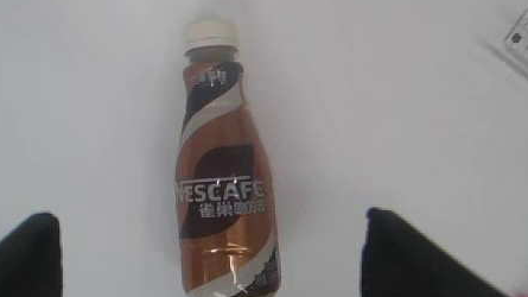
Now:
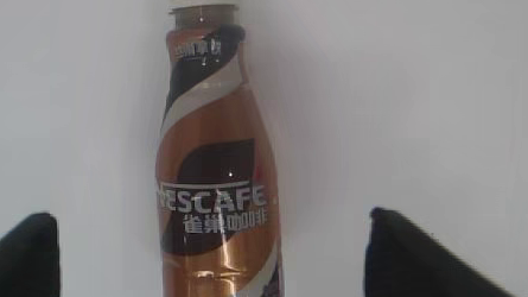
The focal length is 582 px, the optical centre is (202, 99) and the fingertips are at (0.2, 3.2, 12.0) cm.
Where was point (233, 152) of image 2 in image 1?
[237, 153]
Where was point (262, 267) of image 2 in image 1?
[263, 247]
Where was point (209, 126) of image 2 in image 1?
[218, 134]
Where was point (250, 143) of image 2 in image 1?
[251, 147]
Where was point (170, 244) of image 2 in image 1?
[188, 230]
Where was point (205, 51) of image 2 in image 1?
[214, 79]
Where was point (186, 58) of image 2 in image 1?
[199, 85]
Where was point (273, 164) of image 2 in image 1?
[269, 169]
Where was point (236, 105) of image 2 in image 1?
[238, 119]
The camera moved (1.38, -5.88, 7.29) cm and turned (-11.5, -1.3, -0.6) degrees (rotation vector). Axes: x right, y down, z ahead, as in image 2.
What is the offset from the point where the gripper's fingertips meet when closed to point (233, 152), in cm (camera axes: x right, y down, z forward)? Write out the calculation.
Same point in image 1: (237, 153)
Lens distortion: small
Corrected for the turn = (237, 153) rotated by (11.5, 1.3, 0.6) degrees = (250, 36)
Disparity in y = 36 − 152 = -116 px
Pixels from centre = 36 − 99 = -63 px
Depth = (focal length × move down − pixels from centre × move ahead) / disparity = (582 × (-5.88) − (-63) × 7.29) / (-116) = (-3422.16 − (-459.27)) / (-116) = -2962.89 / (-116) = 25.5 cm
Right of the camera = (x − centre x) × depth / focal length = (233 − 202) × 25.5 / 582 = 1.4 cm
Down from the camera = (y − centre y) × depth / focal length = (152 − 99) × 25.5 / 582 = 2.3 cm
From the fingertips = (right, down, depth) − fingertips = (1.4, 2.3, 25.5) − (0.2, 3.2, 12.0) = (1.2, -0.9, 13.5) cm
Is that point where the fingertips would close? no
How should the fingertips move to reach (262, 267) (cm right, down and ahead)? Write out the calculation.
Same point in image 1: (263, 247)
Lens distortion: small
Corrected for the turn = (263, 247) rotated by (11.5, 1.3, 0.6) degrees = (273, 128)
Disparity in y = 128 − 267 = -139 px
Pixels from centre = 128 − 99 = 29 px
Depth = (focal length × move down − pixels from centre × move ahead) / disparity = (582 × (-5.88) − 29 × 7.29) / (-139) = (-3422.16 − 211.41) / (-139) = -3633.57 / (-139) = 26.1 cm
Right of the camera = (x − centre x) × depth / focal length = (262 − 202) × 26.1 / 582 = 2.7 cm
Down from the camera = (y − centre y) × depth / focal length = (267 − 99) × 26.1 / 582 = 7.5 cm
From the fingertips = (right, down, depth) − fingertips = (2.7, 7.5, 26.1) − (0.2, 3.2, 12.0) = (2.5, 4.3, 14.1) cm
Is that point where the fingertips would close? no
